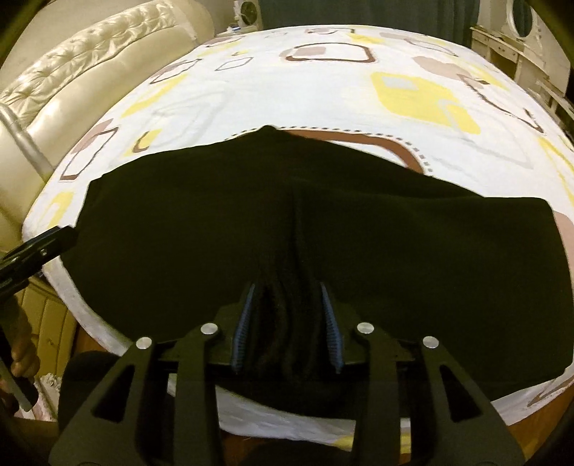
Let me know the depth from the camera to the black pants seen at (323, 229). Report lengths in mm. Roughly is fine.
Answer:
approx. 156 mm
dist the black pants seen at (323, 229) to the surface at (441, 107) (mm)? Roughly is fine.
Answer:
approx. 350 mm
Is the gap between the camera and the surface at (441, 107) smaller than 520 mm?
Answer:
yes
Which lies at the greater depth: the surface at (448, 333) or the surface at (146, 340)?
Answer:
the surface at (448, 333)
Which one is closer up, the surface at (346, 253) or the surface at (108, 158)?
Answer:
the surface at (346, 253)
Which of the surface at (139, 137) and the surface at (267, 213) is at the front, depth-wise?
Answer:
the surface at (267, 213)
